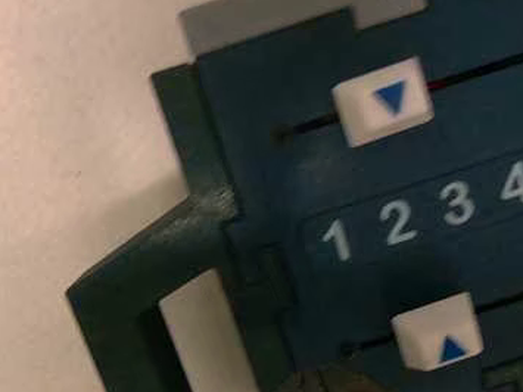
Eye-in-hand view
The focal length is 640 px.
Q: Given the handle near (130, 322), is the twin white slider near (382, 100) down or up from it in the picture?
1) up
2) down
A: 1
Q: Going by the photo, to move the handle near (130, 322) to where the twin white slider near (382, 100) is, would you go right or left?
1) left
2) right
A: 2
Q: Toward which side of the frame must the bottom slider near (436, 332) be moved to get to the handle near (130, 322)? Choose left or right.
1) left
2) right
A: 1
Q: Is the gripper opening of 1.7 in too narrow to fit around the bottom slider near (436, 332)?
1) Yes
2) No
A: 2
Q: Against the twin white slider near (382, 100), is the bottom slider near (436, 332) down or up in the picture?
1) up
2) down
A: 2
